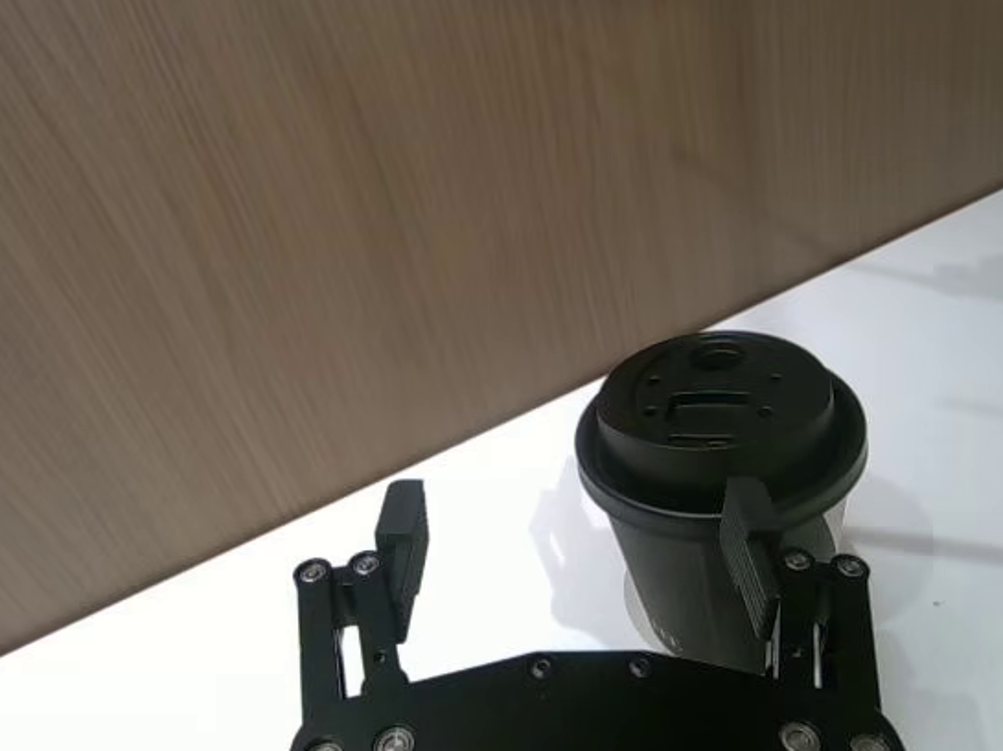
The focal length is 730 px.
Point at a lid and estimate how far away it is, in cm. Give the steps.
Location: (703, 409)
Edge pixels: (580, 426), (864, 430)
Span in pixels = sqrt((864 - 580)^2 + (430 - 426)^2) = 284 px
True span: about 8.2 cm
Depth = focal length * true span / span in pixels = 730 * 8.2 / 284 = 21.1 cm
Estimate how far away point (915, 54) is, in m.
0.43
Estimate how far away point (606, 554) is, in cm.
31.2
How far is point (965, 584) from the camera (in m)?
0.26
